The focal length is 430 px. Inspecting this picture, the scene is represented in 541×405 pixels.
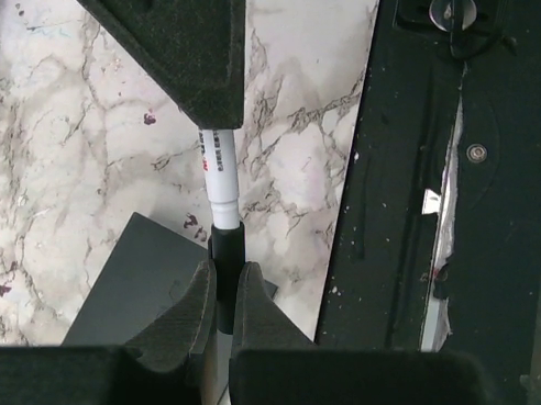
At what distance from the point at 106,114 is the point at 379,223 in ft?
0.663

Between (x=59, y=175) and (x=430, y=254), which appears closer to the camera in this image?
(x=430, y=254)

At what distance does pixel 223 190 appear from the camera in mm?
129

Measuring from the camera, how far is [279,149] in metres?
0.290

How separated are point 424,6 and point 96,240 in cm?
27.4

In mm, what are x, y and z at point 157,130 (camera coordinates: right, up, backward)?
(-78, 50, -297)

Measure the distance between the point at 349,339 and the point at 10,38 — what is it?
0.325 meters

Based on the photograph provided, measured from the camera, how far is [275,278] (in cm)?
27.3

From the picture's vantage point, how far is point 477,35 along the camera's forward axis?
293 millimetres

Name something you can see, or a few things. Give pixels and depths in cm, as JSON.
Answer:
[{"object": "marker", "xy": [218, 175], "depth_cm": 12.7}]

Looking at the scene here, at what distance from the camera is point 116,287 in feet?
0.825

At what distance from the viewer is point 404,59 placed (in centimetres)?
29.8

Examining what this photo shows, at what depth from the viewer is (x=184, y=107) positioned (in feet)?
0.368

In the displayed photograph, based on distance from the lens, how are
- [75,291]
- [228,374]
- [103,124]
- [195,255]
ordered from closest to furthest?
[228,374] → [195,255] → [75,291] → [103,124]

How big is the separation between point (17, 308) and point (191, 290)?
0.748 ft

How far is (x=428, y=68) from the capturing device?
29.5cm

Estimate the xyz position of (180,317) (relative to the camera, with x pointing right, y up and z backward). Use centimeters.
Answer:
(-2.0, -2.5, -9.3)

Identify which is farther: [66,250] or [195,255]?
[66,250]
